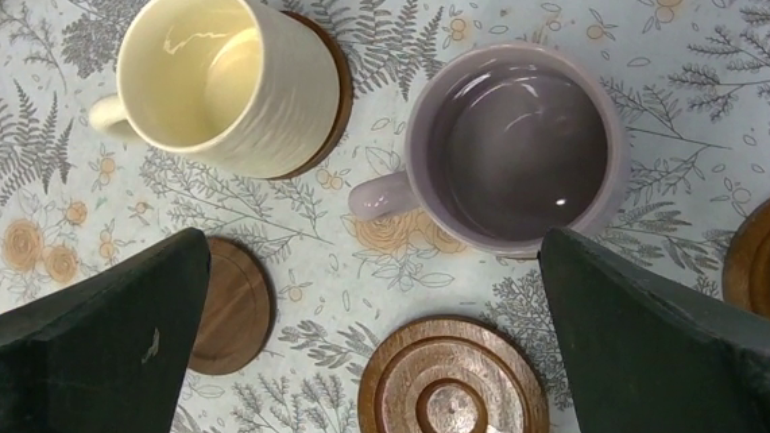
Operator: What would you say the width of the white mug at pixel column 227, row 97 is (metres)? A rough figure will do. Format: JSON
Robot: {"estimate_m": 0.09}
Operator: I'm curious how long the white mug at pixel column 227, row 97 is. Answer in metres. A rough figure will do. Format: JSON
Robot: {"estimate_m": 0.12}
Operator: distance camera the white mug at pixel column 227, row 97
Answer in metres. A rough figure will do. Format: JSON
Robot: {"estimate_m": 0.38}
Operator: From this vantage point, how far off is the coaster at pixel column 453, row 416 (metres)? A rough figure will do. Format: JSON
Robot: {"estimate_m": 0.33}
